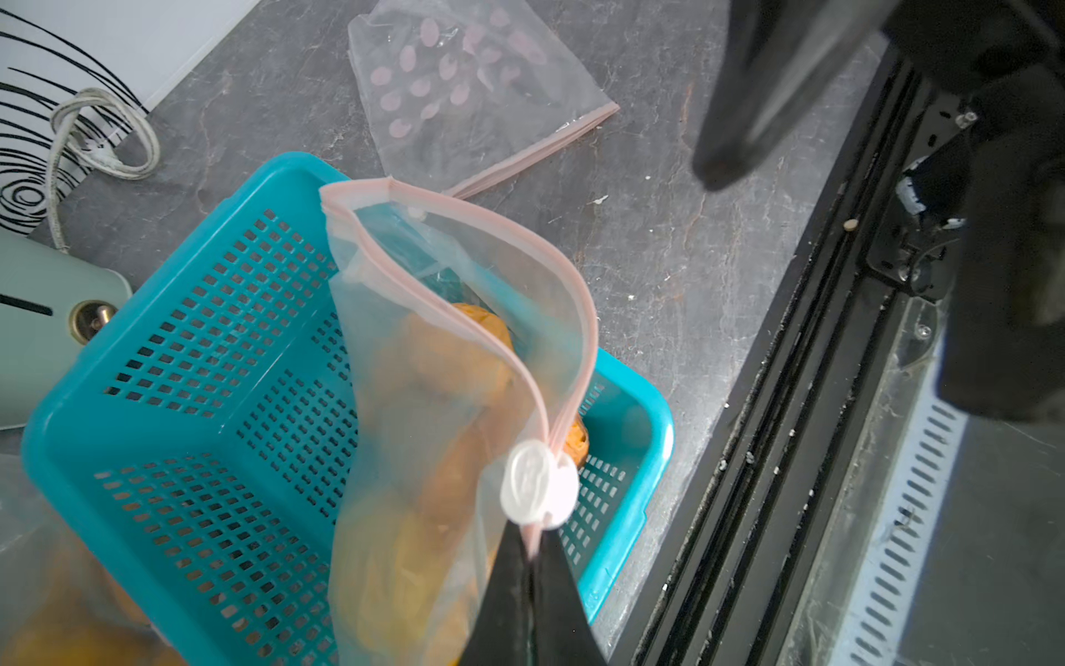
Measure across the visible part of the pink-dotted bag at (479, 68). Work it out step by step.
Physical span ~ 24.1 cm
Edge pixels: (370, 129), (550, 30)
Apparent span = sqrt((550 - 370)**2 + (129 - 30)**2) = 205 px
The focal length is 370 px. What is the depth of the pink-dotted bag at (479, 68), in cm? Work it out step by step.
Depth = focal length * physical span / apparent span = 370 * 24.1 / 205 = 43.5 cm
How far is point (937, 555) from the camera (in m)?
0.29
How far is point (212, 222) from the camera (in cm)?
27.0
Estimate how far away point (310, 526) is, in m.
0.31
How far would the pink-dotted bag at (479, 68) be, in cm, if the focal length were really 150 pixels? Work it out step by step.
Depth = focal length * physical span / apparent span = 150 * 24.1 / 205 = 17.6 cm
